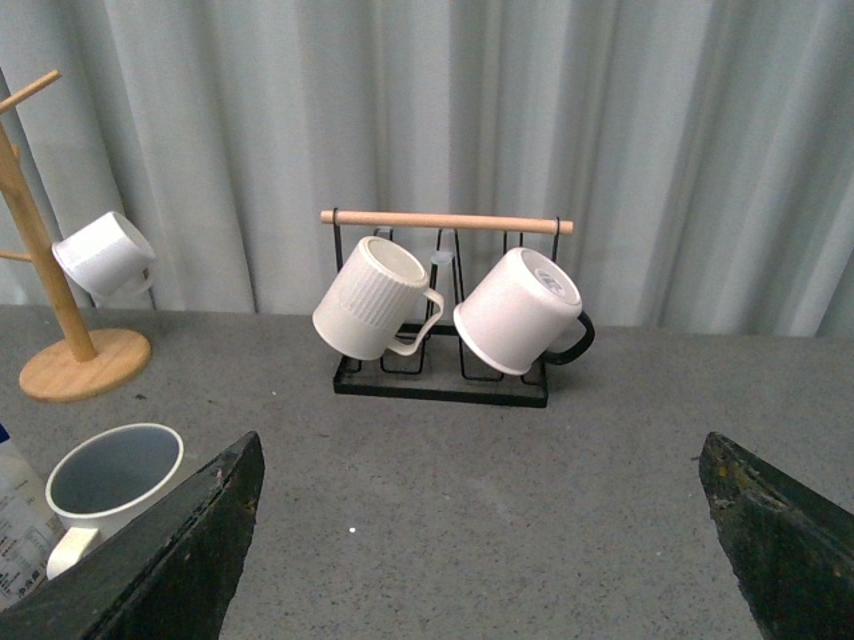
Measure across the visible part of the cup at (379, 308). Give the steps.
True size ≈ 11.5 cm
Opposite edges: (349, 355), (414, 257)
Size in the image = √((414 - 349)² + (355 - 257)²) = 118 px
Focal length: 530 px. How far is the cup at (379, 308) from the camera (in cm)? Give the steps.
Depth = focal length · true size / size in the image = 530 · 11.5 / 118 = 51.7 cm
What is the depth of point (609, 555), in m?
0.40
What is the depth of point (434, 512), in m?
0.43
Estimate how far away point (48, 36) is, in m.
0.55
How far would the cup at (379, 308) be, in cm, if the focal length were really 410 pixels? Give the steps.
Depth = focal length · true size / size in the image = 410 · 11.5 / 118 = 40.0 cm
